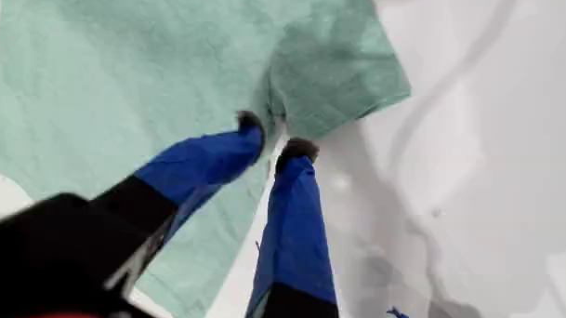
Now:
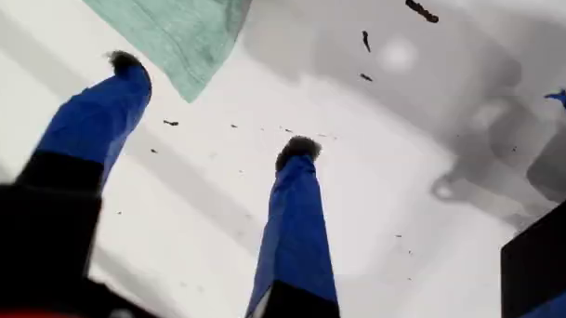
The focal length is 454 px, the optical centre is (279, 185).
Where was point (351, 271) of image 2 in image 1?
out of view
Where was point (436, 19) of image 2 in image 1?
hidden
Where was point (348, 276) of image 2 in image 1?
out of view
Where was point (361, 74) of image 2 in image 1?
hidden
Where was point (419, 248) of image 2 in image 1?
out of view
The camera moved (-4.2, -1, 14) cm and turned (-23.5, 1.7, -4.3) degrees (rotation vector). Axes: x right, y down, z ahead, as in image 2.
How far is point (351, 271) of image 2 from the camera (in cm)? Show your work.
In image 1: out of view, so can't triangulate
Depth: about 28.2 cm
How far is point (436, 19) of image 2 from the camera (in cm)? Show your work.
In image 1: hidden, so can't triangulate
Depth: about 17.2 cm
